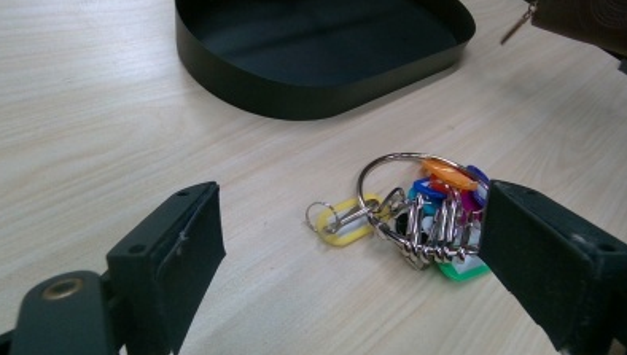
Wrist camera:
Distance from the spot at column 253, row 290 to the spot at column 358, row 128 in cm? 13 centimetres.
Give an estimate of the distance between the spot at column 304, row 341 and the spot at column 105, row 225. (Unit: cm) 10 centimetres.
What's the depth of the spot at column 253, row 290 in this frame in cm? 16 centimetres.
From where the camera is, is the spot at column 548, row 40 the more distant one compared to the spot at column 358, row 128? (yes/no) Yes.
Where along the depth axis is the spot at column 304, row 341, counting from the camera in cm? 15 centimetres.
